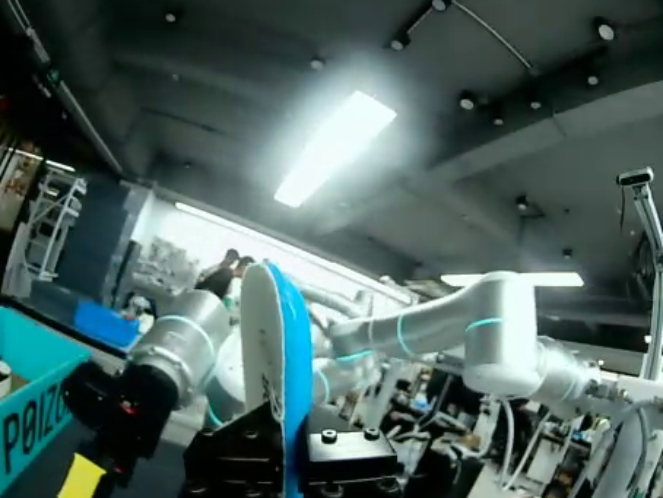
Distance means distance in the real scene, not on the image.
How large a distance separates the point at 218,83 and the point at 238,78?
0.27m

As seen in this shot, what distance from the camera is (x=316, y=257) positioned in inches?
187.82

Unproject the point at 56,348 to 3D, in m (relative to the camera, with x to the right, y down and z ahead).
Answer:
(-0.596, 0.196, 0.446)

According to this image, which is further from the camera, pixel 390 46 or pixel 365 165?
pixel 365 165

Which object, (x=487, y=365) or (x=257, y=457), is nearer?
(x=257, y=457)

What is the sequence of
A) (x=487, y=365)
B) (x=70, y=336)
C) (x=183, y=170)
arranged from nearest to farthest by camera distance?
(x=487, y=365) < (x=70, y=336) < (x=183, y=170)

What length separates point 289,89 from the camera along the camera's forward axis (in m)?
2.41

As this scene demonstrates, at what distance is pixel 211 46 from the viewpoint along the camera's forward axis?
2.05 m

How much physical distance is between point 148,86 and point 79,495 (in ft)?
12.09

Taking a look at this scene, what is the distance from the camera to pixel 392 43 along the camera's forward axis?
5.426 feet

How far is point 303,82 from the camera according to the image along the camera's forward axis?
2.29 metres

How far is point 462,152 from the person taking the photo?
7.323 feet

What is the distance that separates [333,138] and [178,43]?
1.68 m

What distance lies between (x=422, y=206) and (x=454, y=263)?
60.38 inches

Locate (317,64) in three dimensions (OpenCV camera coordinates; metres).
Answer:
(-0.055, -1.422, 2.071)

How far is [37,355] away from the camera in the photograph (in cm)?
41.9

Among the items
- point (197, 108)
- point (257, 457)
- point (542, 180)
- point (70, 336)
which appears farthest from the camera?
point (197, 108)

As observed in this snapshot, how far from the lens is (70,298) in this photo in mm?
1186

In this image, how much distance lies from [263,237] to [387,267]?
6.701ft

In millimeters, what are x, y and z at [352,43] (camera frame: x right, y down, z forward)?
(199, -1443, 1806)

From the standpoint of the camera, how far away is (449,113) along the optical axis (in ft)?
6.96

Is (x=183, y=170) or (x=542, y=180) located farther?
(x=183, y=170)

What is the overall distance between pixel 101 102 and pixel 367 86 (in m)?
3.10
